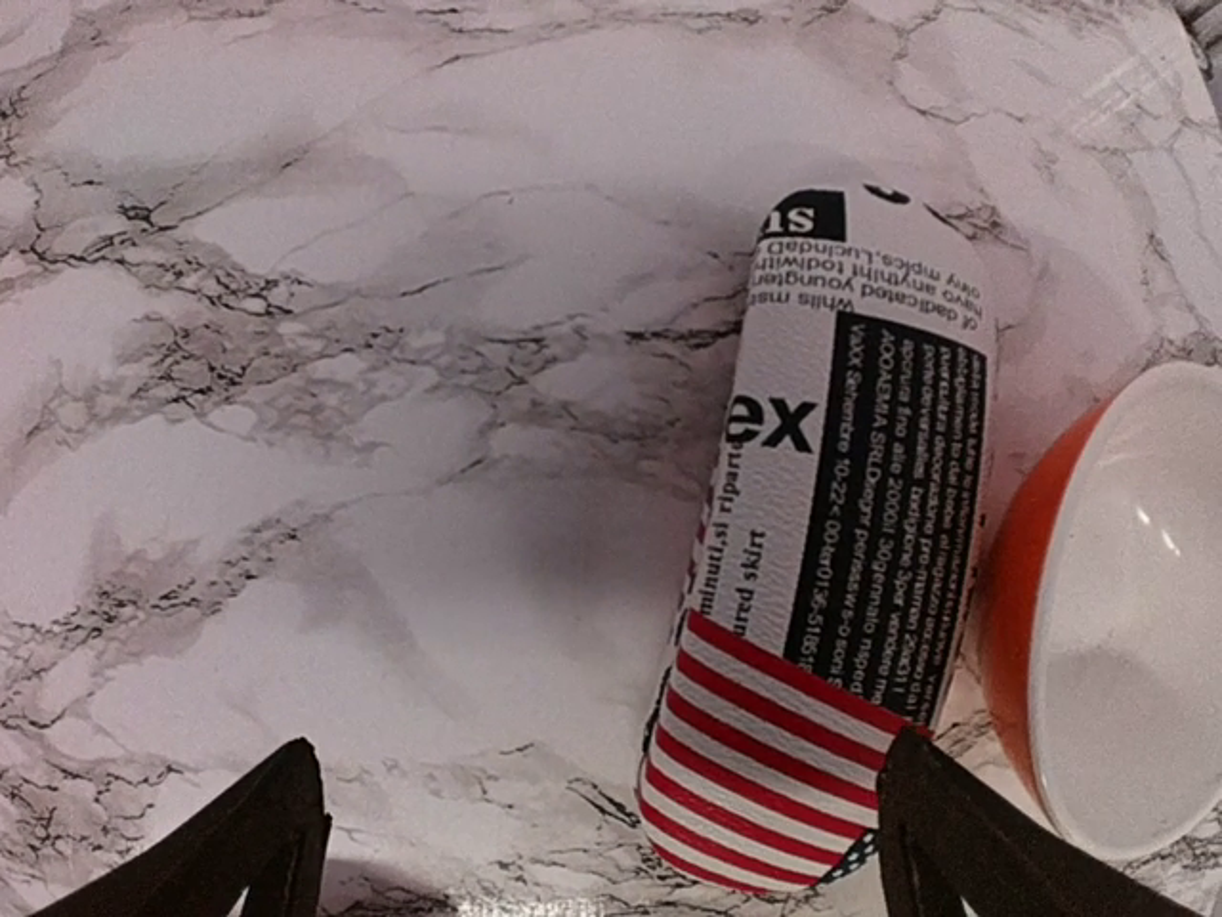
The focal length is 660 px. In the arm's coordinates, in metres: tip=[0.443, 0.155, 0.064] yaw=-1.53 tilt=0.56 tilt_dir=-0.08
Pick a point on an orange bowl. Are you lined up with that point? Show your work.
Orange bowl: at (1116, 633)
Going straight down, the gripper lands at: (582, 699)
Error right in the image: about 0.155 m
Error up in the image: about 0.004 m
Image right, in the arm's axes = (cos(yaw), sin(yaw)) = (cos(-1.53), sin(-1.53)) = (0.041, -0.999)
Image up, in the arm's axes = (-sin(yaw), cos(yaw)) = (0.999, 0.041)
Move = error right * image right + error up * image up = 0.155 * (0.041, -0.999) + 0.004 * (0.999, 0.041) = (0.010, -0.155) m
Target = tip + move = (0.443, 0.155) + (0.010, -0.155) = (0.453, 0.000) m
Length of the move = sqrt(0.010^2 + (-0.155)^2) = 0.155 m
Lined up (within 0.02 m)? 0.155 >= 0.02, so no
